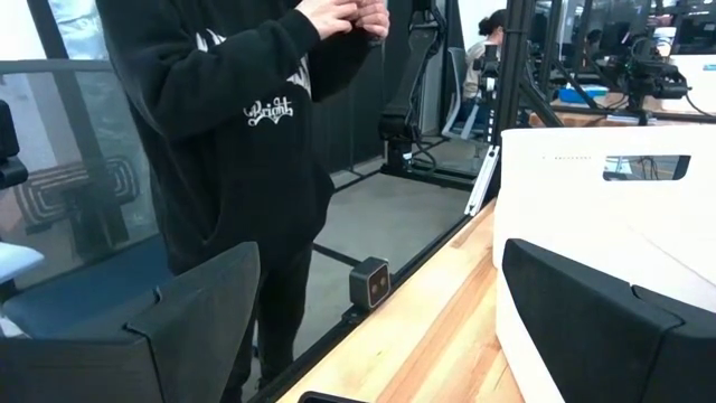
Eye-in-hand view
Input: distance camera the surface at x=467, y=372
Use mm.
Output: I'd estimate 353 mm.
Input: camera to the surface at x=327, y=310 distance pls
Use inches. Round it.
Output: About 64 in.
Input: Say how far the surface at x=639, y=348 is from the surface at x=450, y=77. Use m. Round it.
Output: About 2.97 m apart.
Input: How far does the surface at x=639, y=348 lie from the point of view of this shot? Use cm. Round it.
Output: Around 7 cm.
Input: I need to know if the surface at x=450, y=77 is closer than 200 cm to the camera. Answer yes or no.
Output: No.
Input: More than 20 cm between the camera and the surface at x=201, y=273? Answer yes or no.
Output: No.
